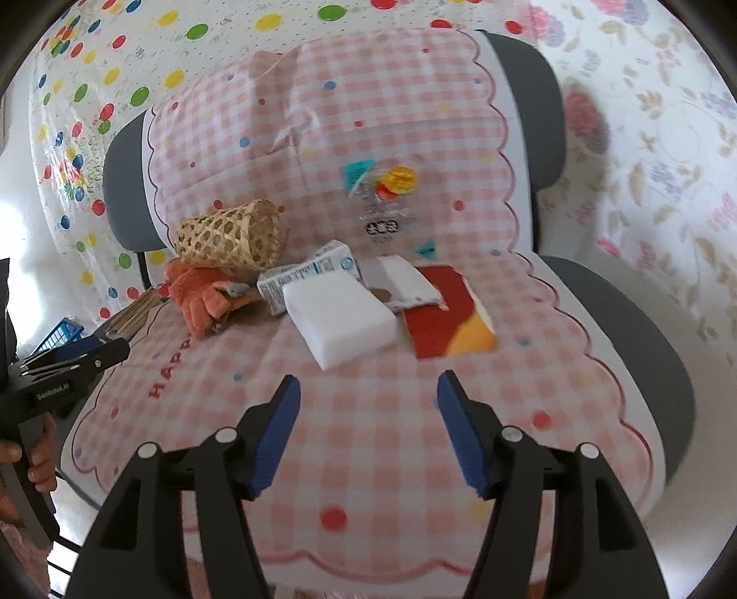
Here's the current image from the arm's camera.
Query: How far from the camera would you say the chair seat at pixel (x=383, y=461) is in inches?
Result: about 6.2 inches
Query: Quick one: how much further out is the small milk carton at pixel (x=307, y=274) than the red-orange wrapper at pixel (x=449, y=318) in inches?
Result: about 1.7 inches
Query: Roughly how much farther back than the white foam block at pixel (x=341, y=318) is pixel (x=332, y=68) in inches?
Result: about 1.7 inches
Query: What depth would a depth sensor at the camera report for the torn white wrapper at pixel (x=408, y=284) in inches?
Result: about 11.5 inches
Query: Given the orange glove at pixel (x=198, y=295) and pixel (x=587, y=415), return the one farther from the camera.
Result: the orange glove at pixel (x=198, y=295)
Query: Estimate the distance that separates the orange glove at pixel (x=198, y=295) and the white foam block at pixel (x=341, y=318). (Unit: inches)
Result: about 8.0 inches
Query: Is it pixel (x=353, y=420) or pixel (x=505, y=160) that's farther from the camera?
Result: pixel (x=505, y=160)
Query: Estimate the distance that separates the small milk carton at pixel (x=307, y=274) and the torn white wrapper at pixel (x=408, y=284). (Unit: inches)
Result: about 4.2 inches
